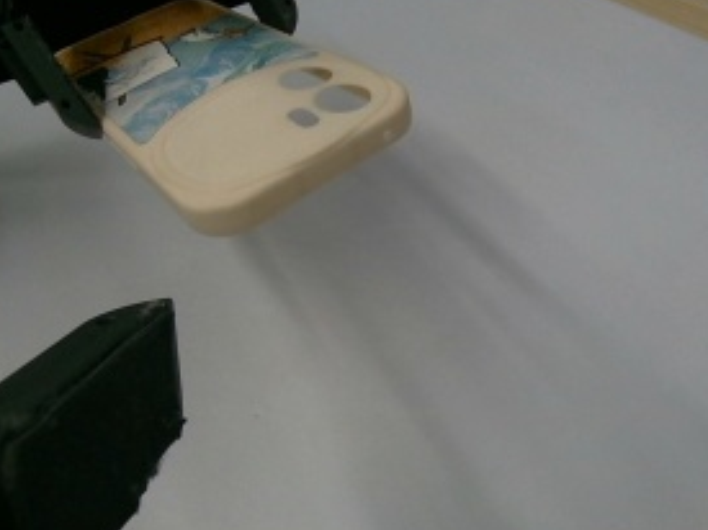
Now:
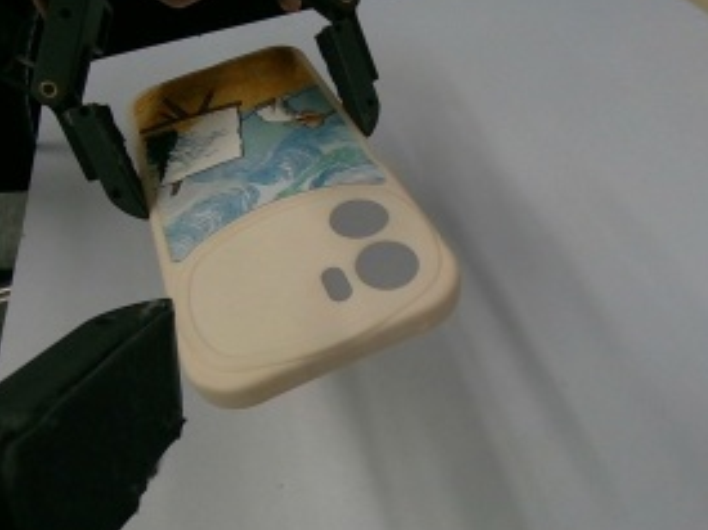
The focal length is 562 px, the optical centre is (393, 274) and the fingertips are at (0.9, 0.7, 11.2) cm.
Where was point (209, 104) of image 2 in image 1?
[130, 44]
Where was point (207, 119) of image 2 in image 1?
[132, 53]
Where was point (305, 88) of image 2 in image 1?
[219, 17]
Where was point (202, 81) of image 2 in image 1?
[116, 33]
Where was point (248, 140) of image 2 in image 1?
[180, 55]
